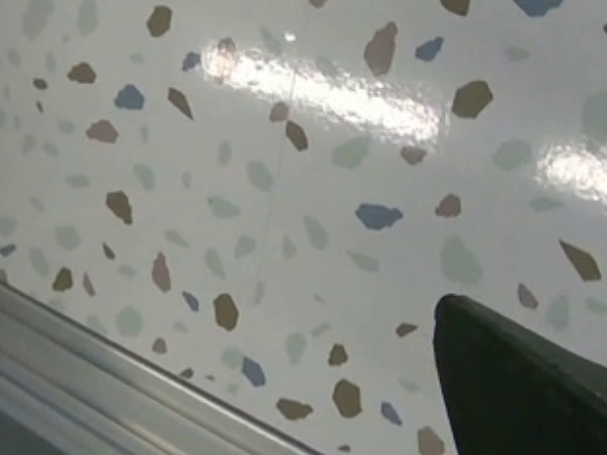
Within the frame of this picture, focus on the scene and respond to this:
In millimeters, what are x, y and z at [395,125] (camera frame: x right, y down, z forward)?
(35, -40, 304)

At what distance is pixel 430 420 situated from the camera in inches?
13.10

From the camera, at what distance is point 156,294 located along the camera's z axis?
390 millimetres

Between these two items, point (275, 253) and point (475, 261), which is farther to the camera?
point (275, 253)

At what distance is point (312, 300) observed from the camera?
34.4cm

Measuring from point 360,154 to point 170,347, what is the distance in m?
0.154

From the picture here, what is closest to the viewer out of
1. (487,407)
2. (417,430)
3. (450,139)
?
(487,407)

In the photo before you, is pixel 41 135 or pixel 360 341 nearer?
pixel 360 341

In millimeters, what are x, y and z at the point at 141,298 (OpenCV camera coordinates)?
(-86, 37, 396)

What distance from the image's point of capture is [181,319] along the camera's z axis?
0.386 metres

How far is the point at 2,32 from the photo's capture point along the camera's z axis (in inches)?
15.46

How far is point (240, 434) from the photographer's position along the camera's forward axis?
38.7 centimetres

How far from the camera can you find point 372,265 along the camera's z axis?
0.325 metres

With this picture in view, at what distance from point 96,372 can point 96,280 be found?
0.056 meters

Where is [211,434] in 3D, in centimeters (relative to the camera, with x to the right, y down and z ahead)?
(-4.8, 10.8, 39.5)

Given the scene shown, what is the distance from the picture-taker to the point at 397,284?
322 millimetres

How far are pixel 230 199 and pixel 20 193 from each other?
5.68 inches

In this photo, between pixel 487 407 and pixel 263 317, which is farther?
pixel 263 317

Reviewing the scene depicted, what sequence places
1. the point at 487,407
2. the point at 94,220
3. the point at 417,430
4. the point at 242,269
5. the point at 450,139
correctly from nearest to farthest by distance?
the point at 487,407 → the point at 450,139 → the point at 417,430 → the point at 242,269 → the point at 94,220

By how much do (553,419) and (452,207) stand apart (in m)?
0.205

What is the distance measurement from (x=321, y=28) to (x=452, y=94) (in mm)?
59

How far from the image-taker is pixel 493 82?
0.282m
